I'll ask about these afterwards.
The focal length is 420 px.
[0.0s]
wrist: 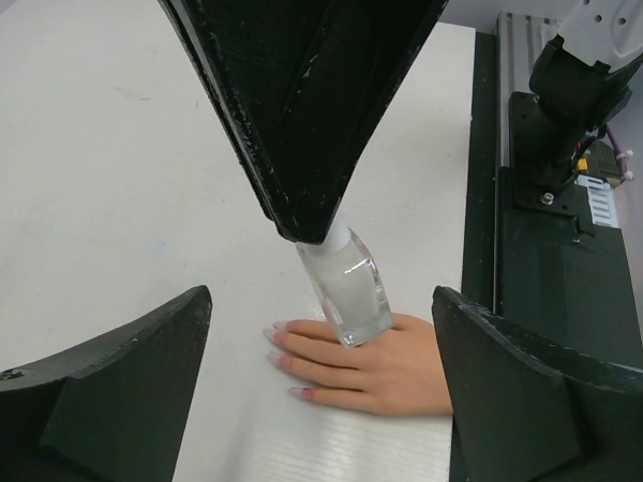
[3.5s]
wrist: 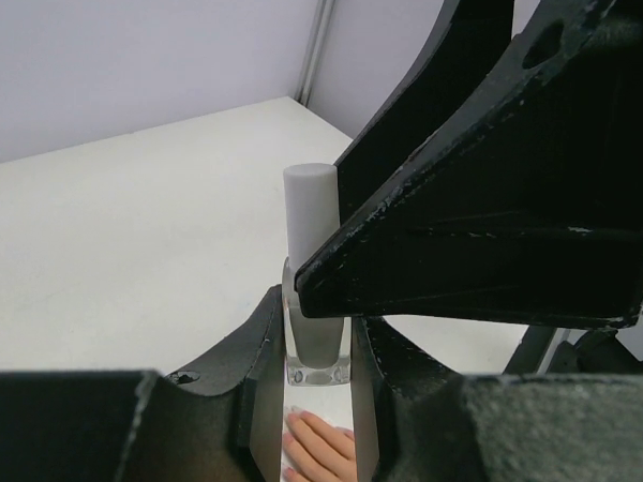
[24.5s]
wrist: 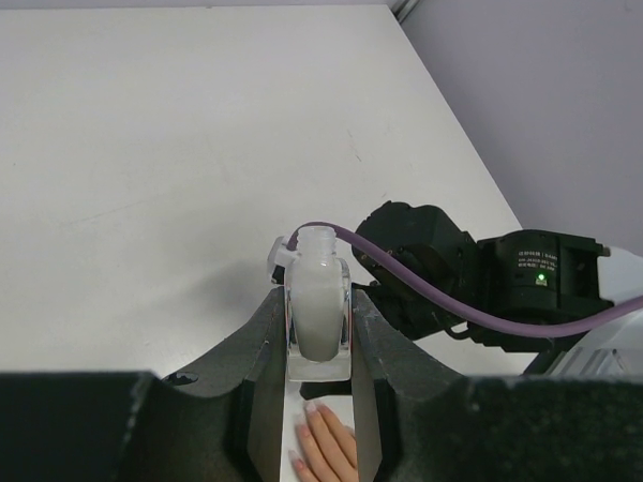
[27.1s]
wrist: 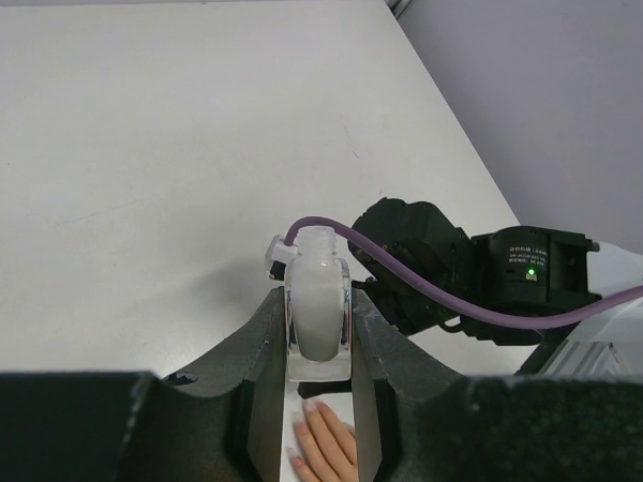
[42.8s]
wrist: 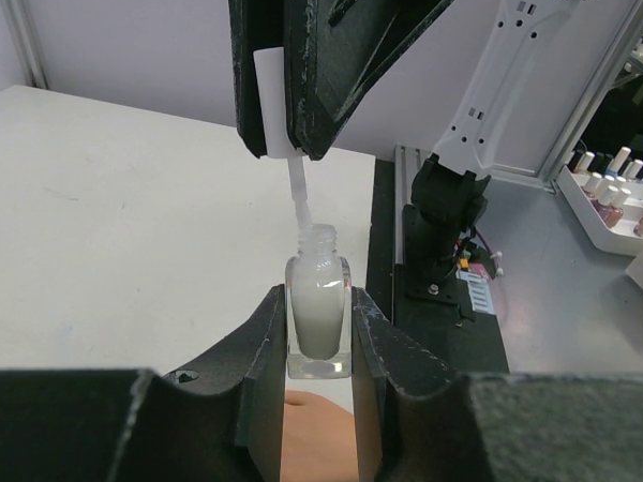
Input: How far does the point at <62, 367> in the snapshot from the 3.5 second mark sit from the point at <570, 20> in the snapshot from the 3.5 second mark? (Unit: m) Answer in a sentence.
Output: The vector from the point at <570, 20> in the snapshot from the 3.5 second mark to the point at <62, 367> in the snapshot from the 3.5 second mark has a length of 0.490 meters.
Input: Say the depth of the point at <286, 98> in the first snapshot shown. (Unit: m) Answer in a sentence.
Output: The range from the camera to the point at <286, 98> in the first snapshot shown is 0.102 meters.
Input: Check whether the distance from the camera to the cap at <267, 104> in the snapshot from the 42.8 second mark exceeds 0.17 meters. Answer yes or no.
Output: No.
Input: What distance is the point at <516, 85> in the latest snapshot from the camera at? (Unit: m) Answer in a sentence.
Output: The distance from the camera to the point at <516, 85> in the latest snapshot is 0.421 meters.
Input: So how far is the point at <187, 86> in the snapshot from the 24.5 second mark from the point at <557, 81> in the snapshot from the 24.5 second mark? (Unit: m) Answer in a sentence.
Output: The estimated distance from the point at <557, 81> in the snapshot from the 24.5 second mark to the point at <187, 86> in the snapshot from the 24.5 second mark is 0.602 meters.
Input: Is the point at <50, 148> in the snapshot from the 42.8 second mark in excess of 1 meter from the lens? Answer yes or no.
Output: No.
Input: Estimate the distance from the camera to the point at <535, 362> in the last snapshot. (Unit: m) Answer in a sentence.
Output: The distance between the lens and the point at <535, 362> in the last snapshot is 0.480 meters.
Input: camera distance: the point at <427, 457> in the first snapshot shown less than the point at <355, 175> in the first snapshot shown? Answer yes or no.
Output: Yes.
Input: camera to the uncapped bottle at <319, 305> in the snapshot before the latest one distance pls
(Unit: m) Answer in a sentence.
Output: From where the picture was taken, the uncapped bottle at <319, 305> in the snapshot before the latest one is about 0.124 meters away.
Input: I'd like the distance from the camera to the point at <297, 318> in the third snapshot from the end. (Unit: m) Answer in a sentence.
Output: The point at <297, 318> in the third snapshot from the end lies at roughly 0.125 meters from the camera.
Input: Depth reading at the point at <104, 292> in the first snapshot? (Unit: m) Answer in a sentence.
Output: By my estimate, the point at <104, 292> in the first snapshot is 0.391 meters from the camera.
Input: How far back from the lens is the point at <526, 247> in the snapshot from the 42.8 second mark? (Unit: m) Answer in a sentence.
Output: In camera coordinates, the point at <526, 247> in the snapshot from the 42.8 second mark has a depth of 0.644 meters.
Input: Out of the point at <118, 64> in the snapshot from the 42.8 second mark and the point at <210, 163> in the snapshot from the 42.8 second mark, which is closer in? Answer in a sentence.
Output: Of the point at <118, 64> in the snapshot from the 42.8 second mark and the point at <210, 163> in the snapshot from the 42.8 second mark, nearest the camera position is the point at <210, 163> in the snapshot from the 42.8 second mark.
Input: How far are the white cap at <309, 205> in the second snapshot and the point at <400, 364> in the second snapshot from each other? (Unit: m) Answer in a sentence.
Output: As the crow flies, the white cap at <309, 205> in the second snapshot to the point at <400, 364> in the second snapshot is 0.050 meters.
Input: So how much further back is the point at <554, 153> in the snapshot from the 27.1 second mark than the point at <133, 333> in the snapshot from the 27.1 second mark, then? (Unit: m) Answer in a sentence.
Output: Behind the point at <133, 333> in the snapshot from the 27.1 second mark, at a greater camera distance, sits the point at <554, 153> in the snapshot from the 27.1 second mark, by 0.348 meters.
